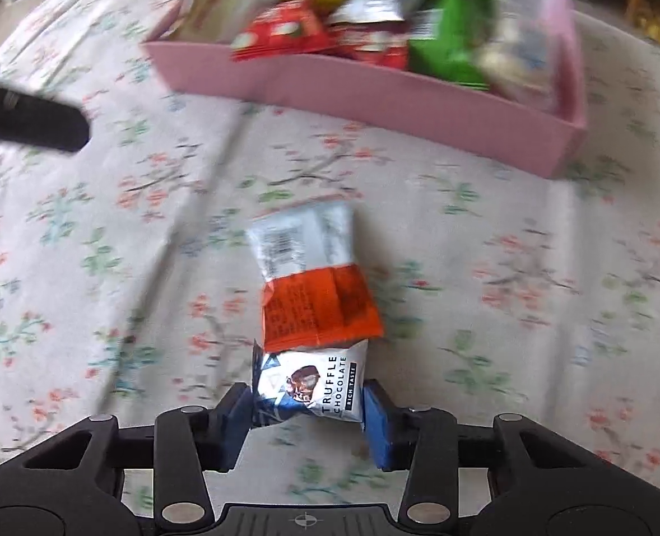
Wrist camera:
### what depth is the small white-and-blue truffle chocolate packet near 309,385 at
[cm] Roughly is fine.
13 centimetres

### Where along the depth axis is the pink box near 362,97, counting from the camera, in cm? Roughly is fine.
21 centimetres

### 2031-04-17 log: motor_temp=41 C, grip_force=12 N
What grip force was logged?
The logged grip force was 12 N.

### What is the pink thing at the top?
A box holding small packets

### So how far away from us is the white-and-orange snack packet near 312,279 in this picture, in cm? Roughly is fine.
17 centimetres

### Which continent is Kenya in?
Africa

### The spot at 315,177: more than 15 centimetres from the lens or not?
yes

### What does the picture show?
A black gripper is at a small wrapped chocolate on a floral cloth, with another packet beside it and a pink box of packets behind.

